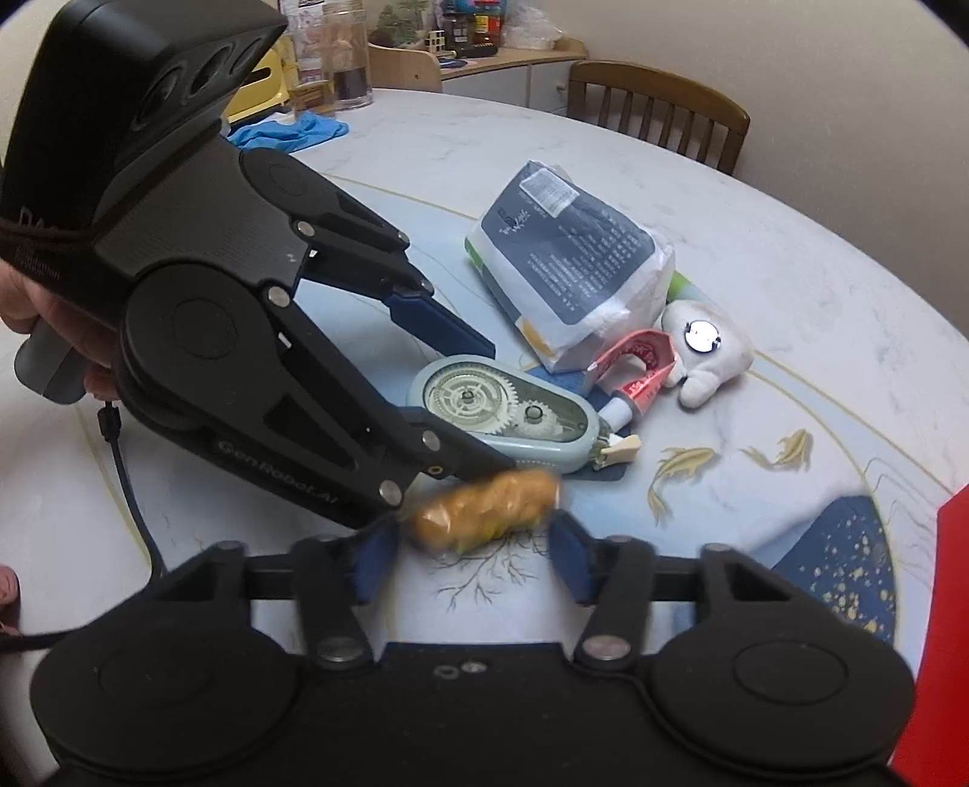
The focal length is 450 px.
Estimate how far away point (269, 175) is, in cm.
13.6
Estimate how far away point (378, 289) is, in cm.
17.5
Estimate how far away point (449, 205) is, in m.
0.323
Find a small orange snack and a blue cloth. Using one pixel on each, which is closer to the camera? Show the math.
Small orange snack: at (466, 517), depth ≈ 15.0 cm
Blue cloth: at (310, 129), depth ≈ 45.1 cm
Compare the depths: 15.0 < 45.1
Closer to the camera: small orange snack
